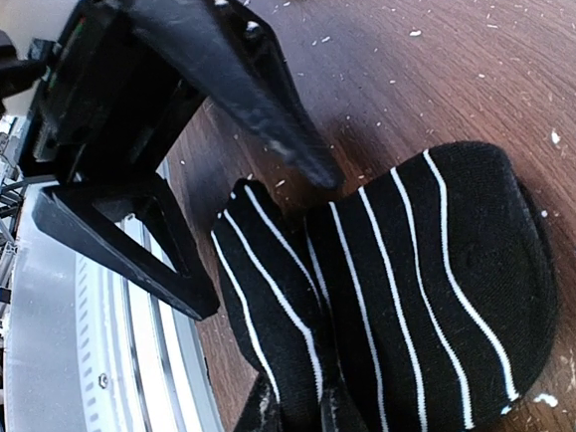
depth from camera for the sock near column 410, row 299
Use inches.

Seen from the camera, the sock near column 410, row 299 lies at a depth of 3.5in.

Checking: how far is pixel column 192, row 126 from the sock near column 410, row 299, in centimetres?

The real-world distance between pixel column 192, row 126 and the sock near column 410, row 299 is approximately 17.4cm.

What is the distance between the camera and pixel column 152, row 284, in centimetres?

The distance from the camera to pixel column 152, row 284 is 10.8cm.

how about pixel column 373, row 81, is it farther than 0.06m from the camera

Yes

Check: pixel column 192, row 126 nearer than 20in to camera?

Yes

